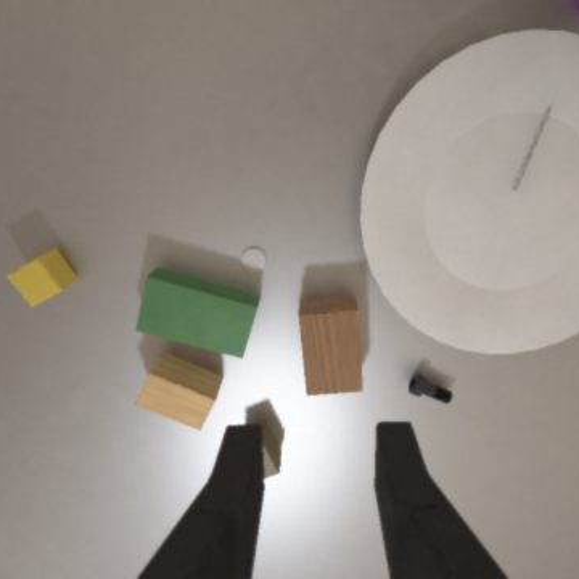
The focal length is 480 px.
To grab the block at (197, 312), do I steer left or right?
Left
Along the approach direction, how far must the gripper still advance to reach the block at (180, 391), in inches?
Approx. 8.8 inches
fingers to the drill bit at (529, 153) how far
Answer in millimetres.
Approx. 306 millimetres
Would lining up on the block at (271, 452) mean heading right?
No
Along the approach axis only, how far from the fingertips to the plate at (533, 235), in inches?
Approx. 10.2 inches
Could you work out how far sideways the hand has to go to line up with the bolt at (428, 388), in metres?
Right 0.094 metres
